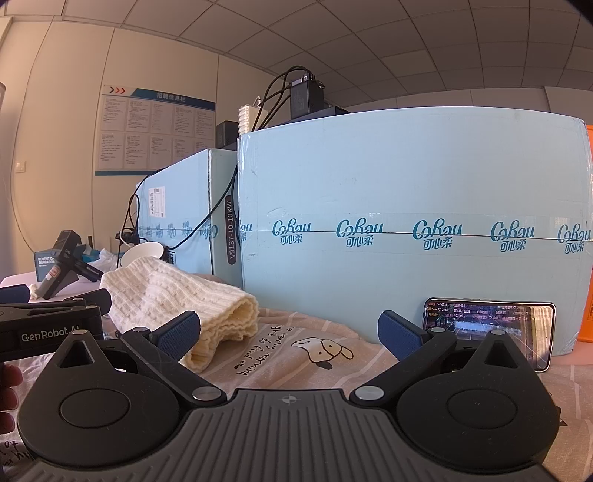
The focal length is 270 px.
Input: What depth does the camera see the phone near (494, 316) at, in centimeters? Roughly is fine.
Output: The depth is 22 centimeters.
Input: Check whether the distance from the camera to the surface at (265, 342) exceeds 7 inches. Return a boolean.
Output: true
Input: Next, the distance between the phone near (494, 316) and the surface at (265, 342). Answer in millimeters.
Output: They're about 254 millimeters apart.
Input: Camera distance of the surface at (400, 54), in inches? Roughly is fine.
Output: Somewhere near 92 inches.
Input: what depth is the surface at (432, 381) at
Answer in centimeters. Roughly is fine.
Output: Its depth is about 6 centimeters.
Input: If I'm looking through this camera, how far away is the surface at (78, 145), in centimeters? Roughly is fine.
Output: 154 centimeters, roughly.
